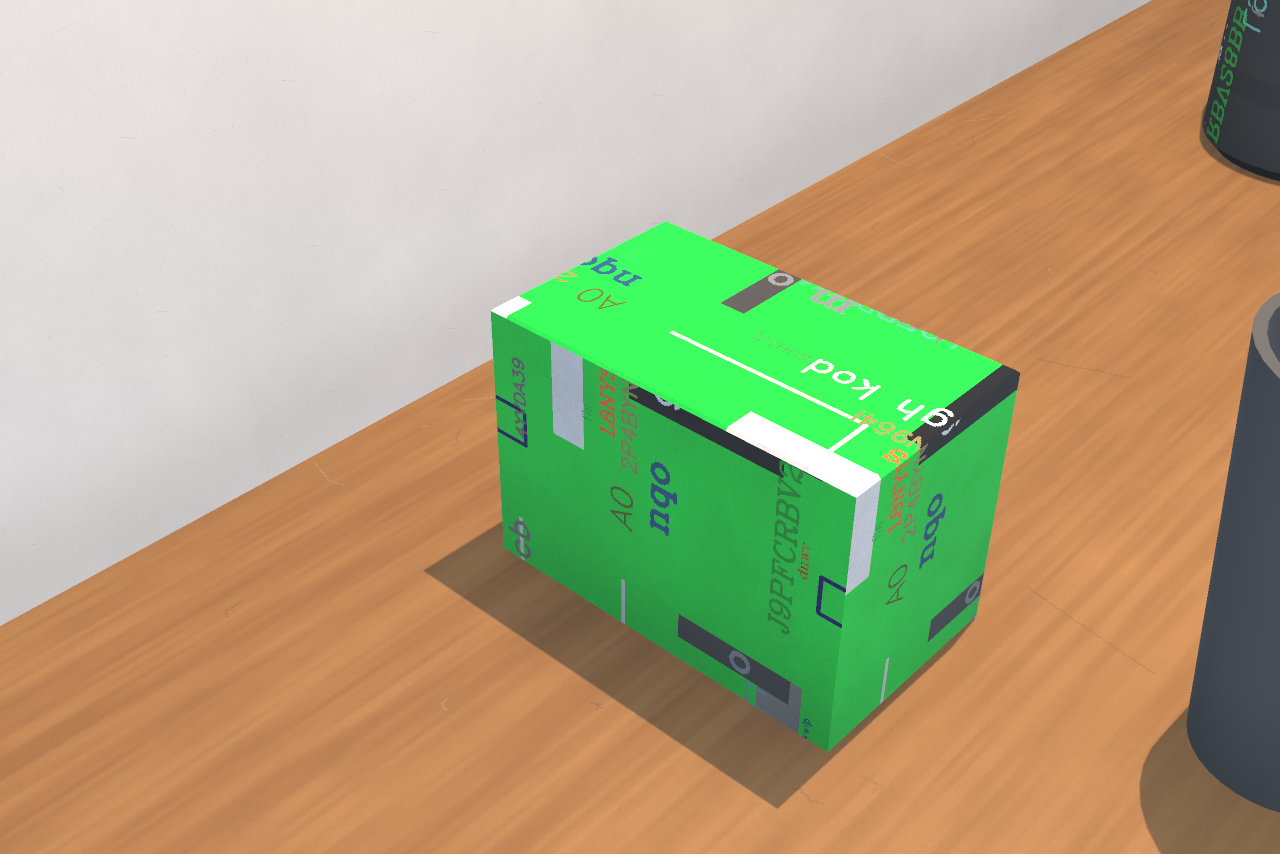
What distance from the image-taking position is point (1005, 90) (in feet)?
2.341

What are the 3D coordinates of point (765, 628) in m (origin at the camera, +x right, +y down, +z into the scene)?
(0.030, 0.049, 0.368)

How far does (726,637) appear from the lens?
1.247 feet

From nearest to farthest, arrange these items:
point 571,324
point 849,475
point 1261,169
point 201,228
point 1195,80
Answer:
point 849,475
point 571,324
point 201,228
point 1261,169
point 1195,80

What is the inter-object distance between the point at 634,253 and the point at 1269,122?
1.120ft

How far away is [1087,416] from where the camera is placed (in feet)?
1.617

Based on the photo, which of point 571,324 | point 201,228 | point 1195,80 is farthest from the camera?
point 1195,80

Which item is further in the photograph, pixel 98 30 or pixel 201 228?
pixel 201 228

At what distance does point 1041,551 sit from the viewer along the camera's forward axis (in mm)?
437

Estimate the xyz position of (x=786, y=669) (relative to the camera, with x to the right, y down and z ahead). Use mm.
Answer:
(36, 59, 369)

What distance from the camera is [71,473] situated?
0.445 meters

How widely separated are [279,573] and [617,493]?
0.106 m

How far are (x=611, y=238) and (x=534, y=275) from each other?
4.2cm

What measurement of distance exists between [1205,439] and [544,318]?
0.228 meters

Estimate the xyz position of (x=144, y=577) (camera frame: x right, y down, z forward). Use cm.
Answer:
(-13.8, 4.2, 42.4)

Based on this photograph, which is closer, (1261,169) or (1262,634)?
(1262,634)

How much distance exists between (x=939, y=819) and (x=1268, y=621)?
8.7 cm

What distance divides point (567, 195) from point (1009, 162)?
0.672 feet

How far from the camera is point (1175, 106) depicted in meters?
0.700

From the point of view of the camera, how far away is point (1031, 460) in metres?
0.473

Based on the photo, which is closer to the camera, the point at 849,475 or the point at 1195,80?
the point at 849,475

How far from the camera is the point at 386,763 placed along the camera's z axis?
1.210 feet

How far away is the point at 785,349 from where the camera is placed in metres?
0.374
